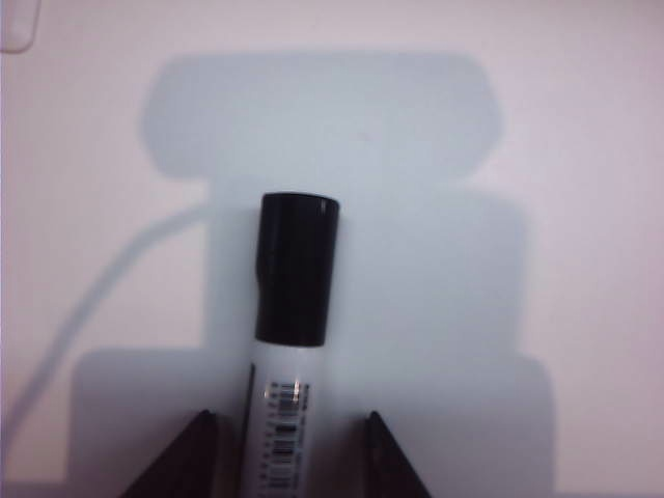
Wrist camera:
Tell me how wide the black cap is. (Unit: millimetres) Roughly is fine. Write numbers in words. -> Fifteen millimetres
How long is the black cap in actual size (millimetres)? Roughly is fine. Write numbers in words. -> Thirty millimetres
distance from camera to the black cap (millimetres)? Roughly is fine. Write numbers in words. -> Ninety-five millimetres
